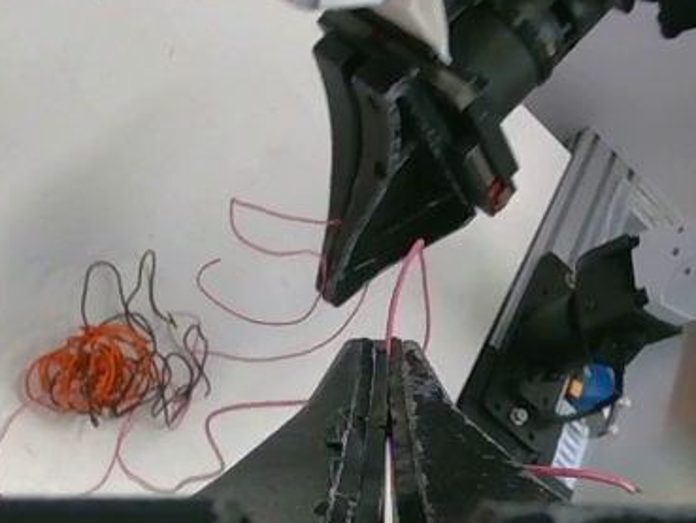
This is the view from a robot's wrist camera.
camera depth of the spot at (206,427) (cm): 53.1
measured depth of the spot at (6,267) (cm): 50.4
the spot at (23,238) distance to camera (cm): 51.6
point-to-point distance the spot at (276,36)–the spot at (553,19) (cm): 40.2
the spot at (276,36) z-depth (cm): 70.0
